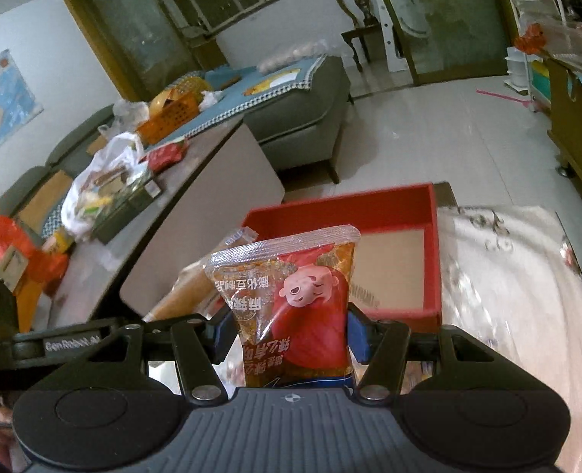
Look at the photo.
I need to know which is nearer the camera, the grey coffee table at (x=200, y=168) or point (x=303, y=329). Point (x=303, y=329)
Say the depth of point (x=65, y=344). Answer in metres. 0.113m
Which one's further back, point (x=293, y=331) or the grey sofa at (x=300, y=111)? The grey sofa at (x=300, y=111)
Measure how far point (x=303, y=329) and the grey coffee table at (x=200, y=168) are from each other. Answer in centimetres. 57.2cm
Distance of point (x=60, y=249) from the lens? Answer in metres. 0.655m
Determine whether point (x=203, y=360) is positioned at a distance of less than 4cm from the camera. No
